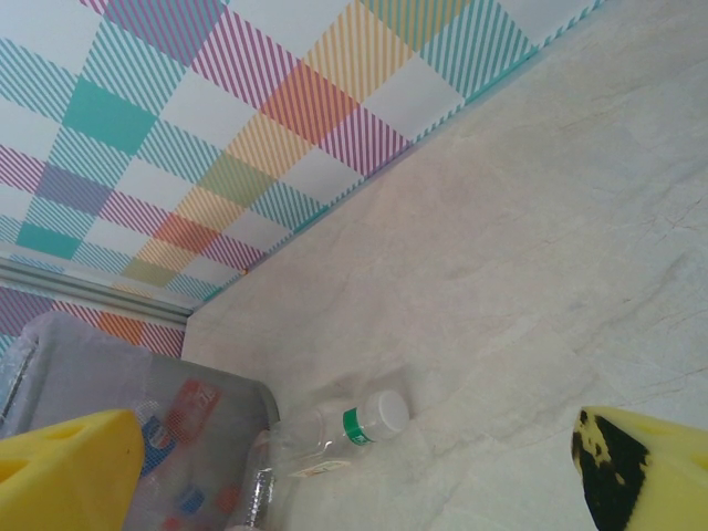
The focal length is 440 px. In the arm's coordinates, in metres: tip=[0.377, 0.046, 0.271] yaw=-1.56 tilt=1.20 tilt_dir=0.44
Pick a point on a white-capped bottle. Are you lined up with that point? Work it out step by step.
White-capped bottle: at (318, 441)
Where the gripper would land, going straight down: (693, 494)
Error right in the image ≈ -0.291 m
Error up in the image ≈ 0.062 m
Image right, in the arm's axes = (cos(yaw), sin(yaw)) = (cos(-1.56), sin(-1.56)) = (0.011, -1.000)
Image up, in the arm's axes = (-sin(yaw), cos(yaw)) = (1.000, 0.011)
Move = error right × image right + error up × image up = -0.291 × (0.011, -1.000) + 0.062 × (1.000, 0.011) = (0.059, 0.292) m
New position = tip + move = (0.377, 0.046) + (0.059, 0.292) = (0.436, 0.338) m
Distance to move = √(0.059² + 0.292²) = 0.298 m
Lined up (within 0.02 m)? 0.298 ≥ 0.02, so no
